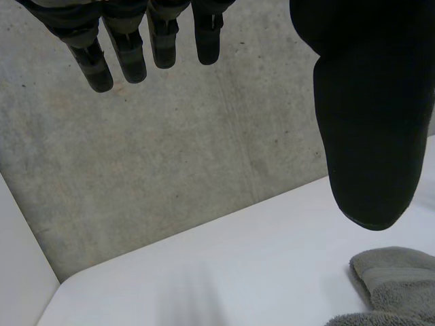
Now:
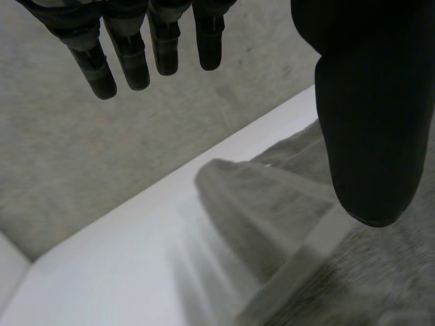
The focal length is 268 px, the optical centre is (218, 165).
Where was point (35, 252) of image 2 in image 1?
[65, 272]
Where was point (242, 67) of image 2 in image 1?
[277, 146]
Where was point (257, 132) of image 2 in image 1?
[279, 210]
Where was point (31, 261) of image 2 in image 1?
[60, 280]
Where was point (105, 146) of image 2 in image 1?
[144, 194]
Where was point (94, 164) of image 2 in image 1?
[131, 208]
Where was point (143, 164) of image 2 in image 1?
[172, 214]
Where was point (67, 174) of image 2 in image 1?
[107, 212]
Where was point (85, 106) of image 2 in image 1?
[135, 158]
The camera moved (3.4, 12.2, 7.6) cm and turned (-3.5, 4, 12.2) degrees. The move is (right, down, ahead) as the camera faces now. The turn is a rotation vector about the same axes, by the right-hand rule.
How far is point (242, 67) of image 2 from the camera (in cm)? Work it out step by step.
Match in image 1: (277, 146)
Lens distortion: small
With the camera's turn undone = (277, 146) rotated by (3.5, -4, -12.2) degrees = (251, 120)
Parallax in y = 120 - 67 = 53 px
Pixels from centre = 120 - 165 = -45 px
Depth = (focal length * move down - pixels from centre * move ahead) / parallax = (268 * 12.2 - (-45) * 7.6) / 53 = (3269.6 - (-342)) / 53 = 3611.6 / 53 = 68.1 cm
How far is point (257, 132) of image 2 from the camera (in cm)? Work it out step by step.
Match in image 1: (279, 210)
Lens distortion: small
With the camera's turn undone = (279, 210) rotated by (3.5, -4, -12.2) degrees = (266, 181)
Parallax in y = 181 - 132 = 49 px
Pixels from centre = 181 - 165 = 16 px
Depth = (focal length * move down - pixels from centre * move ahead) / parallax = (268 * 12.2 - 16 * 7.6) / 49 = (3269.6 - 121.6) / 49 = 3148 / 49 = 64.2 cm
